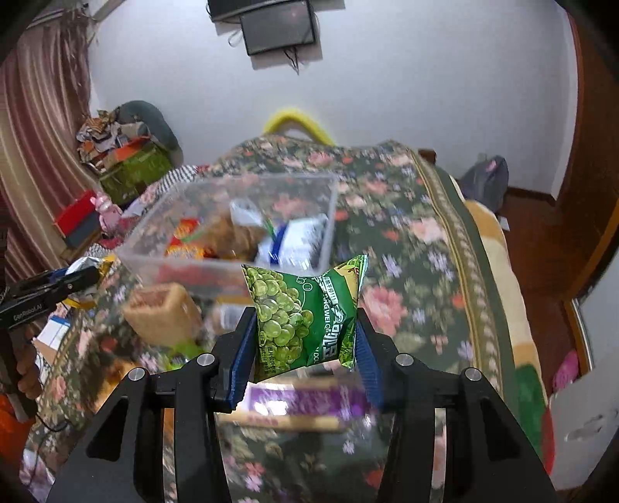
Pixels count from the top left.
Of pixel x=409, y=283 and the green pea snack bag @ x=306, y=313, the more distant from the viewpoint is pixel x=409, y=283.
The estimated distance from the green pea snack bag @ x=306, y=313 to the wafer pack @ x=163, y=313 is 0.15 m.
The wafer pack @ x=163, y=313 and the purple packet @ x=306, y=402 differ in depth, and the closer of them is the purple packet.
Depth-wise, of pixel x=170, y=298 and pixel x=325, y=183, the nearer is pixel x=170, y=298.
